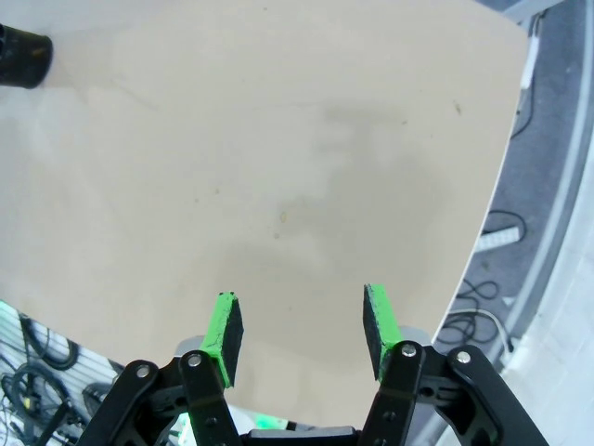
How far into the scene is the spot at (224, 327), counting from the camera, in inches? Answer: Approximately 4.6 in.
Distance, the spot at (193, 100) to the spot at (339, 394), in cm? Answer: I get 40.7 cm.
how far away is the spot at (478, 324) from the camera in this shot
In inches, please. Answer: Roughly 53.7 in from the viewpoint.
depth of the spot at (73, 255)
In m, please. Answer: That's 0.388 m.
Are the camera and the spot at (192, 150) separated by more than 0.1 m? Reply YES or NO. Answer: YES
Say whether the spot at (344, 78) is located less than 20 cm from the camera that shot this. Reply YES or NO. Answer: NO
